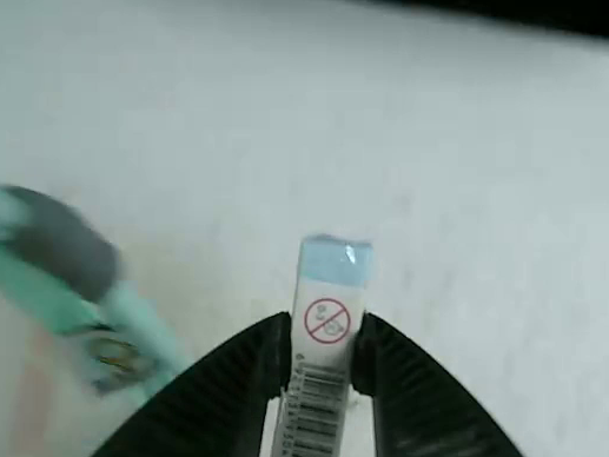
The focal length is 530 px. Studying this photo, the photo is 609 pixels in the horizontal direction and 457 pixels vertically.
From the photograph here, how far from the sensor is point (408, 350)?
0.400 ft

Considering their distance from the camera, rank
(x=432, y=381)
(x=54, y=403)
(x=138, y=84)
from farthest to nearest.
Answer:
1. (x=138, y=84)
2. (x=54, y=403)
3. (x=432, y=381)

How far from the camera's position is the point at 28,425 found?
0.301 meters

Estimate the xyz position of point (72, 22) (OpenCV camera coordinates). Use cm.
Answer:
(-19.3, -17.1, 46.4)

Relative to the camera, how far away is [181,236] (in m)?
0.361

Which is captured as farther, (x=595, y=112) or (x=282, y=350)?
(x=595, y=112)

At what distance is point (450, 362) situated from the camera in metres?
0.310

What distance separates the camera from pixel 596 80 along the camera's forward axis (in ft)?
1.342

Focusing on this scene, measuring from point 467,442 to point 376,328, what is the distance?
4.7cm

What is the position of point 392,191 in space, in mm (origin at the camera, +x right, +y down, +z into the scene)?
(62, -26, 372)

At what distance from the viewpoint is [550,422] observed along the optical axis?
295 millimetres

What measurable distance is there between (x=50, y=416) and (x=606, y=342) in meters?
0.329

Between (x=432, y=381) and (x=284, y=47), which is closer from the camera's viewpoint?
(x=432, y=381)

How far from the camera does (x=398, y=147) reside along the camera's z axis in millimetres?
389

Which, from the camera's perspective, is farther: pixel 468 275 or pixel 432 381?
pixel 468 275

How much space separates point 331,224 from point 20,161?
228 mm

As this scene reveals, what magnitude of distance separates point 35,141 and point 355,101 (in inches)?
9.35

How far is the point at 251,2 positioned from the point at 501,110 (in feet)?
0.762

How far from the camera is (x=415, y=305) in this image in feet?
1.080

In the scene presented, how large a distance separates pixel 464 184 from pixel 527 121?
7.6 cm

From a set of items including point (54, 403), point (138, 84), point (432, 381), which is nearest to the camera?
point (432, 381)

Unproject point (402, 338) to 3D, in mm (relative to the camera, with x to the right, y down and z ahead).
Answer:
(24, 27, 128)

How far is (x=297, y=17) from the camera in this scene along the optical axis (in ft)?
1.509
